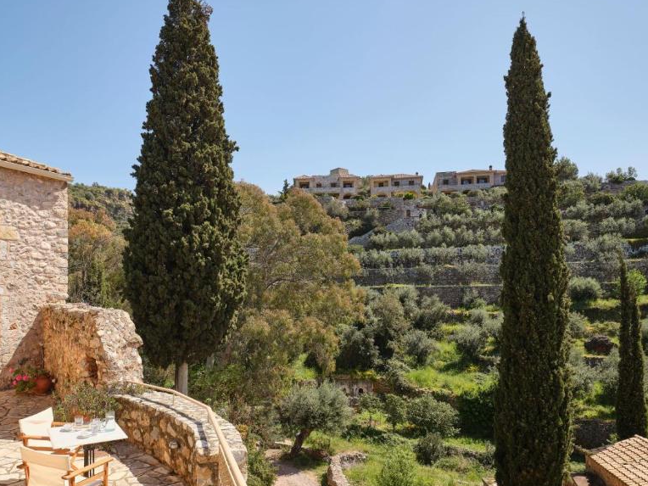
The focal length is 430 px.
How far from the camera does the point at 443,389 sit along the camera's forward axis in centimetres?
2077

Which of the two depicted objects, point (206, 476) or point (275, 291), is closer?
point (206, 476)

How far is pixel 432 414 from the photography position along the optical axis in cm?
1776

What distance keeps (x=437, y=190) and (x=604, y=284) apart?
38.6 metres

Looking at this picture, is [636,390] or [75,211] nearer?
[636,390]

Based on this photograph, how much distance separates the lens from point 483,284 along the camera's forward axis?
33.9 m

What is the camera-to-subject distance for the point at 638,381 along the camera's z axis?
14.7 metres

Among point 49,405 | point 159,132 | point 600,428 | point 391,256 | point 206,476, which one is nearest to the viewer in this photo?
point 206,476

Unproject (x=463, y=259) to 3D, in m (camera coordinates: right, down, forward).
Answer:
(11.51, 1.45, 37.59)

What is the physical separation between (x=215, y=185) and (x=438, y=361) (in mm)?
17191

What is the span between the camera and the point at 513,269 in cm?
1039

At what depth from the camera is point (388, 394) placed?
19.4 meters

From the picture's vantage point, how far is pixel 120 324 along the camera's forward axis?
758cm

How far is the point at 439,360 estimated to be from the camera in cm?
2402

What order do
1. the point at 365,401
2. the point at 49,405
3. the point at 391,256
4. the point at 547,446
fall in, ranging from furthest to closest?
the point at 391,256, the point at 365,401, the point at 547,446, the point at 49,405

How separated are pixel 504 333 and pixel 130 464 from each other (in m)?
8.47

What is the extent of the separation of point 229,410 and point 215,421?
9.24 metres

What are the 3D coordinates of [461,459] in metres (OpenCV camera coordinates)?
(5.01, 7.95, 15.90)

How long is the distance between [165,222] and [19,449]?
6361 mm

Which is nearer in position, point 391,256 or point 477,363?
point 477,363

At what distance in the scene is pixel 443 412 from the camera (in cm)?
1776

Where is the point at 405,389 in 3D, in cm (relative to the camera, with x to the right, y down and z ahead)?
(391, 721, 2120)

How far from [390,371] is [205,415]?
56.6 feet
